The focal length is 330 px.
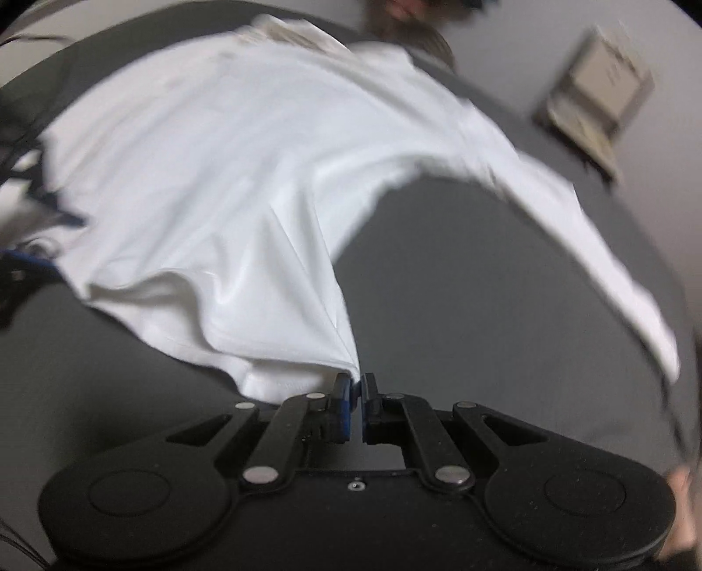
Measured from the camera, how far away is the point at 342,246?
205 mm

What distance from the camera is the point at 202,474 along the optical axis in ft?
0.18

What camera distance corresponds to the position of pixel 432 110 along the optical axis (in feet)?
1.10

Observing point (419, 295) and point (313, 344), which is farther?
point (419, 295)

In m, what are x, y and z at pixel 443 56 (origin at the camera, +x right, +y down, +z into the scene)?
(0.459, -1.327, 1.311)

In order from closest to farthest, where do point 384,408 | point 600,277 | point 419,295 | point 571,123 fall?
point 384,408
point 419,295
point 600,277
point 571,123

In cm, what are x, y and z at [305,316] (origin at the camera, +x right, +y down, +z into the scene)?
(-2.5, 0.4, 16.1)

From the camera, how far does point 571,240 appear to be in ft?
1.02

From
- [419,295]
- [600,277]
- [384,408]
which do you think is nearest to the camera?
[384,408]

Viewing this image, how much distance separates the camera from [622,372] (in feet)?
0.80

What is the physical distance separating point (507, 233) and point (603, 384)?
0.17 meters

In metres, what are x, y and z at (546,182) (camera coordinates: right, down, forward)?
(0.252, -0.167, 0.359)

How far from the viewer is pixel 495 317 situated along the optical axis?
0.723ft

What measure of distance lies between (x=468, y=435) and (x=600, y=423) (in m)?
0.23

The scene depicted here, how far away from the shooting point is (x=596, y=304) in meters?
0.28

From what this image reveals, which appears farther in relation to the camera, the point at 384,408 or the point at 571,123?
the point at 571,123

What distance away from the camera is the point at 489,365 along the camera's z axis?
199mm

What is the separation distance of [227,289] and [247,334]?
1.08 inches

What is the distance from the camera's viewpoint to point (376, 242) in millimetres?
218

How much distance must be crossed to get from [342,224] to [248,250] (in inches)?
2.65

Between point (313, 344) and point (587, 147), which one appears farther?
point (587, 147)

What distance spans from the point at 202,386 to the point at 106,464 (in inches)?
3.65

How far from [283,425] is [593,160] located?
153.9cm
